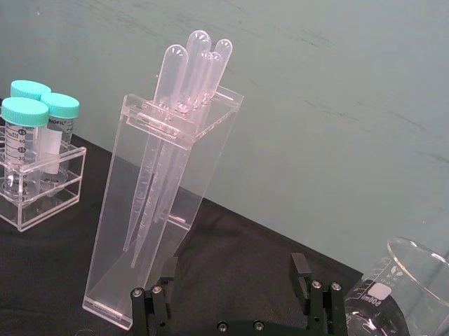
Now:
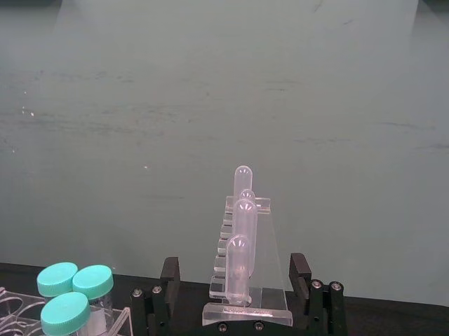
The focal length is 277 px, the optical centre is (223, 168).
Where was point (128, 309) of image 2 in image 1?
[84, 149]
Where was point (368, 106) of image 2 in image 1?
[389, 92]
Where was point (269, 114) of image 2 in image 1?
[290, 65]
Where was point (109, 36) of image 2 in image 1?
out of view
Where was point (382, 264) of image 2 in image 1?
[337, 249]
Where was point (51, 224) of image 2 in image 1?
hidden
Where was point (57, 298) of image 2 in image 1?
[22, 98]
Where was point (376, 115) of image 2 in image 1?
[392, 104]
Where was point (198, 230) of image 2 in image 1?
hidden
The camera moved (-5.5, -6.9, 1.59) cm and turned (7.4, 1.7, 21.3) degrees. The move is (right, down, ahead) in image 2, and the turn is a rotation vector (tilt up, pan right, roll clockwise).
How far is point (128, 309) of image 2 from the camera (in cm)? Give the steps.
In image 1: (84, 149)
Lens distortion: small
With the camera's turn undone = (84, 149) rotated by (-7.4, -1.7, -21.3) degrees = (81, 239)
Parallax in y = 239 − 309 = -70 px
Pixels from centre = 239 − 168 = 71 px
Depth = (focal length × move down − pixels from centre × move ahead) / parallax = (277 × (-6.9) − 71 × 1.59) / (-70) = (-1911.3 − 112.89) / (-70) = -2024.19 / (-70) = 28.9 cm
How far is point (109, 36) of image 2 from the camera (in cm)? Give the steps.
In image 1: out of view, so can't triangulate
Depth by eye ≈ 66.3 cm
